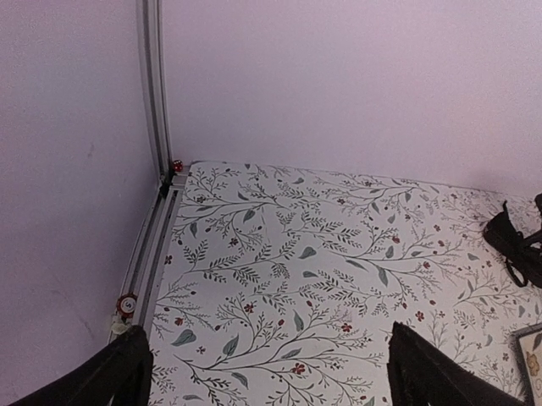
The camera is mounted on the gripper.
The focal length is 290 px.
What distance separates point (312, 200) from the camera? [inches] About 20.9 inches
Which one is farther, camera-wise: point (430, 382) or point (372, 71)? Point (372, 71)
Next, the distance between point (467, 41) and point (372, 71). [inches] About 7.9 inches
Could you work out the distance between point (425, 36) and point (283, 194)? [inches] About 15.2 inches
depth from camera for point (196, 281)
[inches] About 15.4 inches
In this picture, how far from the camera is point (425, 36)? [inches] About 15.2 inches
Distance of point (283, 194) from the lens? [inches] About 21.0 inches
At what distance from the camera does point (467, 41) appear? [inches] About 14.9 inches
